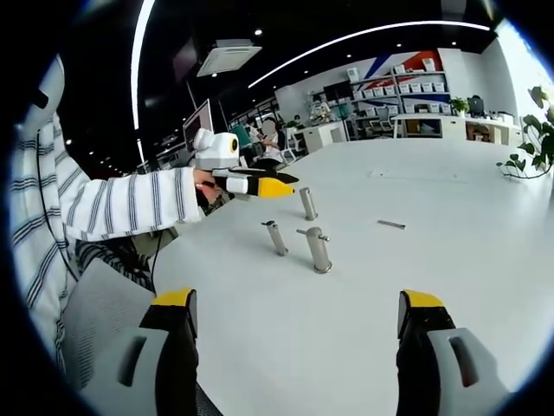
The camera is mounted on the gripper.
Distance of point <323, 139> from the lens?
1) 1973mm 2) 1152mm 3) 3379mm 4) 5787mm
3
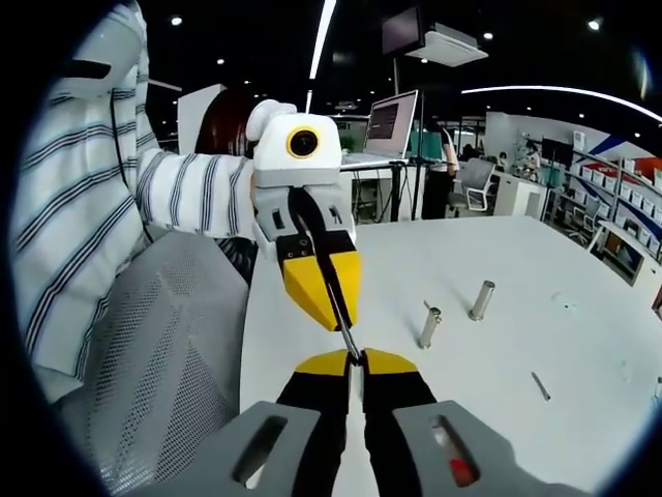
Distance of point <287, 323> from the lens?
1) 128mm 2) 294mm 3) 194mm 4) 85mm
2
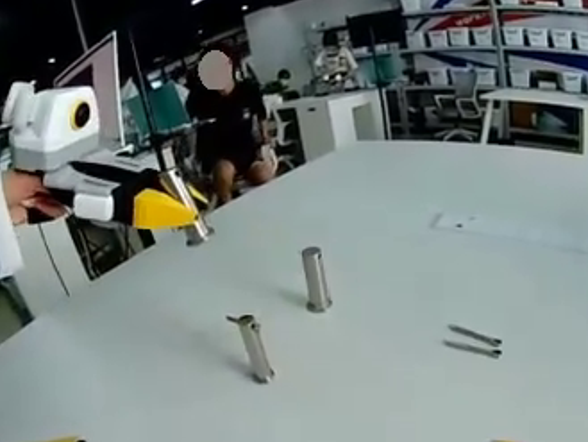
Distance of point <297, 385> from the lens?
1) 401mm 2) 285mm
2
